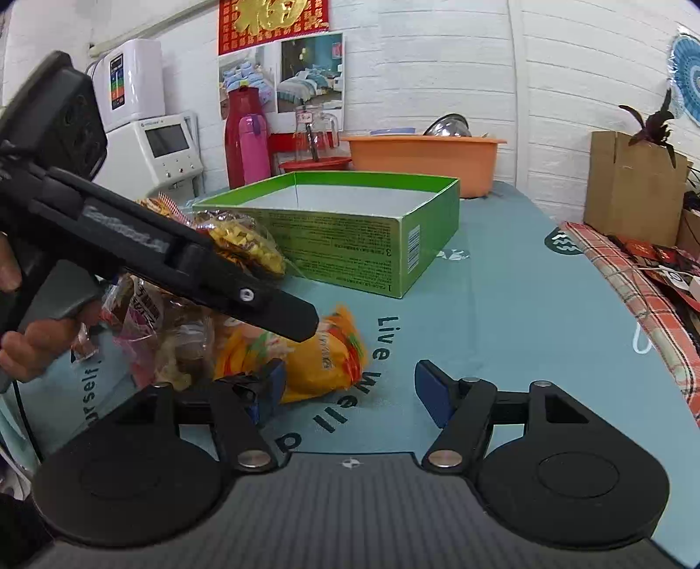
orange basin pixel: column 425, row 158
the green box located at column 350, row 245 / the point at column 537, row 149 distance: 69 cm
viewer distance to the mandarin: No mandarin in this image
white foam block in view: No
